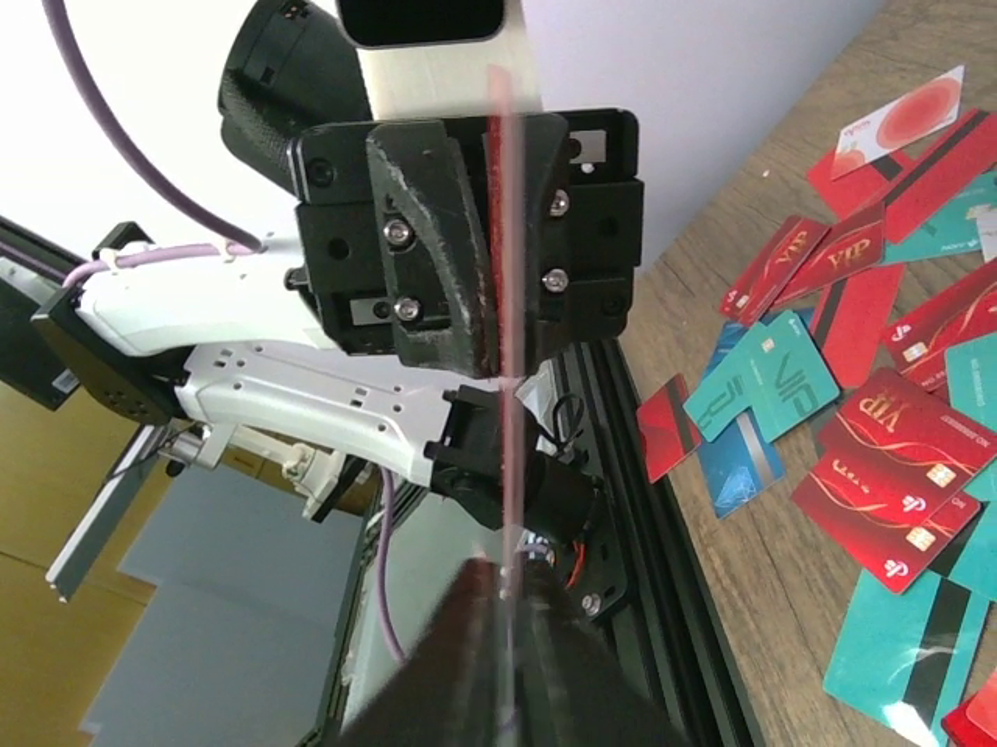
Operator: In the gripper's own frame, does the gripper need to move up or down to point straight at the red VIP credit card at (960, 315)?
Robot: down
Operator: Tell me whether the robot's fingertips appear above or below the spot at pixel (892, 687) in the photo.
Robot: above
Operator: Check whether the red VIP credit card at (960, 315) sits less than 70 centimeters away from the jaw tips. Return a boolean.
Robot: true
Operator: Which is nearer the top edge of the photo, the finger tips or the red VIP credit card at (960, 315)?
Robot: the red VIP credit card at (960, 315)
